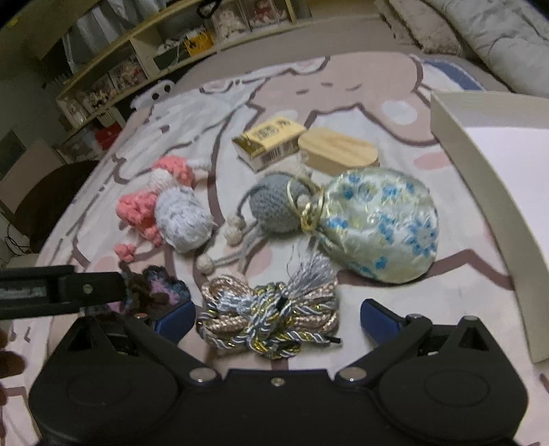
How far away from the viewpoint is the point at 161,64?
926mm

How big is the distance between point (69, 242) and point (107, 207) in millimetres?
85

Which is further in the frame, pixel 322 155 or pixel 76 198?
pixel 76 198

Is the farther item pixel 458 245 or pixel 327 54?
pixel 327 54

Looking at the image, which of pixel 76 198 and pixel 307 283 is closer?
pixel 307 283

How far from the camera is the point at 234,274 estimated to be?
0.200 m

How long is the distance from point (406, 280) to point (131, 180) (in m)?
0.387

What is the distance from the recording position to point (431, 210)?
16.2cm

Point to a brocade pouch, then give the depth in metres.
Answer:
[380,225], 0.158 metres

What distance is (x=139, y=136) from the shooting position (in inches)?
17.72

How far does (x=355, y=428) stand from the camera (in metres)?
0.038

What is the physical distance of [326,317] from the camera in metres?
0.142

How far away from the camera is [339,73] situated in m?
0.387

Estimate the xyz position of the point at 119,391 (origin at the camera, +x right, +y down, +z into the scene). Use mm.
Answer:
(-37, 35, 42)

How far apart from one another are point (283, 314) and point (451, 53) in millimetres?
765

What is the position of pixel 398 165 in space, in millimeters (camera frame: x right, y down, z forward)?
(118, -73, 229)

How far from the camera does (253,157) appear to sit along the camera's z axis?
260 millimetres

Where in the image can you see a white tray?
[479,192]

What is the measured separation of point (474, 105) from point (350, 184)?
0.215 meters
